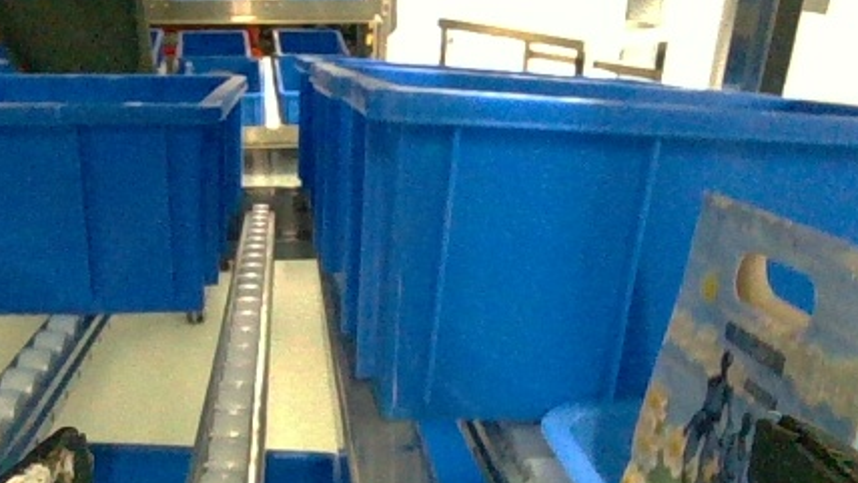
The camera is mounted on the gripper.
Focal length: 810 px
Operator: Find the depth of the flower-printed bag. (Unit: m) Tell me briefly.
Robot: The camera sees the flower-printed bag at a depth of 0.275m.
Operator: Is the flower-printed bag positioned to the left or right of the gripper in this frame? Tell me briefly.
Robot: To grasp the flower-printed bag, the jaws have to slide right.
